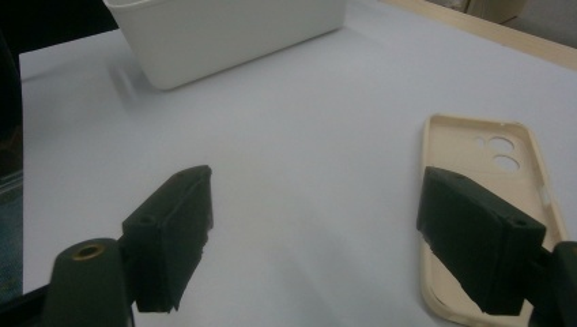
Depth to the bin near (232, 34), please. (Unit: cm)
32.1 cm
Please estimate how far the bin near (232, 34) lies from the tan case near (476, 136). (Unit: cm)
26.0 cm
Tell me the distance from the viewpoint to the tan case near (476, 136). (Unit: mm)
246 mm
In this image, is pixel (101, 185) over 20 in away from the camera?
no
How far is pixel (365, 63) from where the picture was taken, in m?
0.338 m
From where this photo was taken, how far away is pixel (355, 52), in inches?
14.0 in
